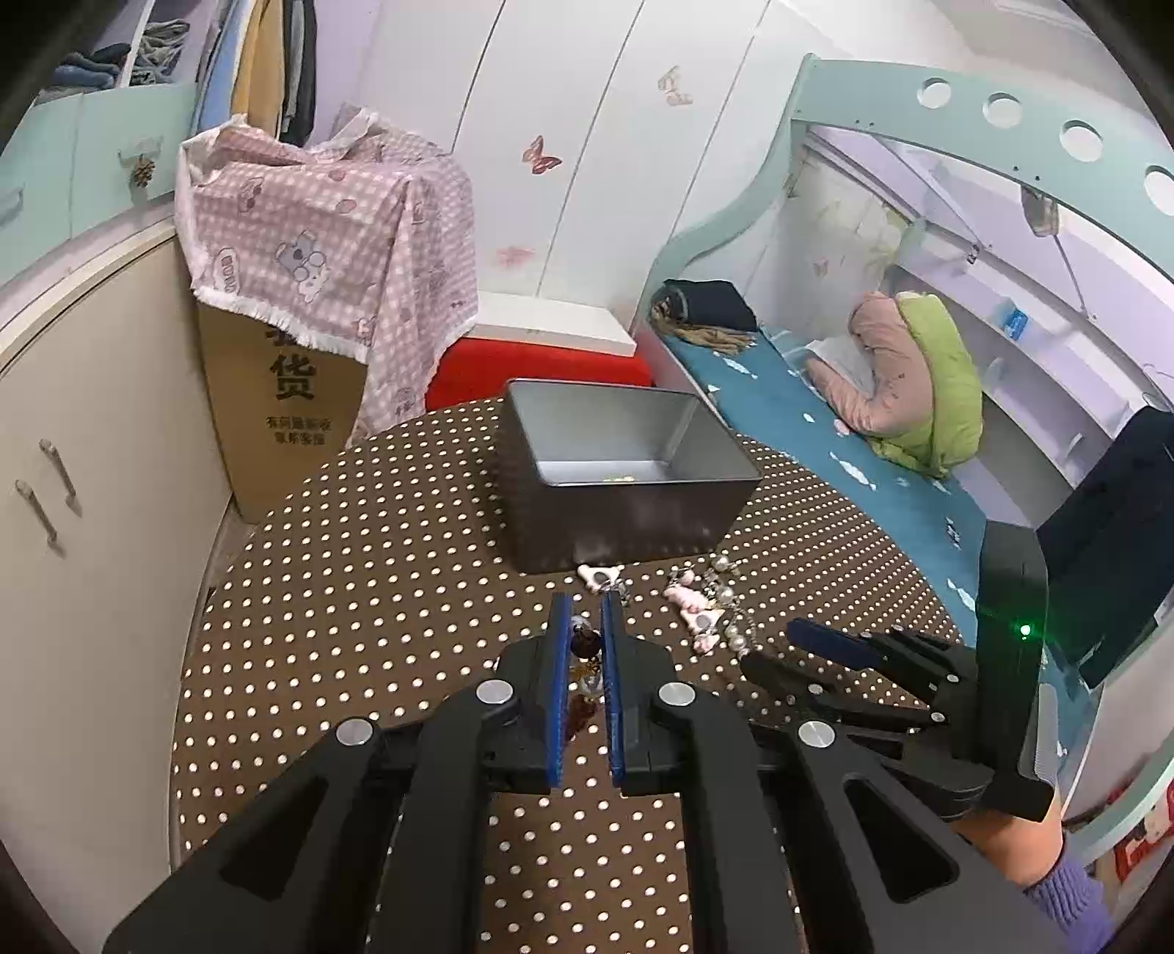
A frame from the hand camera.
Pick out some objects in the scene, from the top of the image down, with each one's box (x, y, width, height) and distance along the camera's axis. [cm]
pink checkered blanket: [175, 109, 302, 331], 56.5 cm
black folded clothing: [653, 280, 105, 52], 141.1 cm
white box: [467, 291, 169, 66], 128.2 cm
brown cardboard box: [198, 304, 169, 219], 77.7 cm
dark gray metal box: [496, 379, 266, 193], 33.0 cm

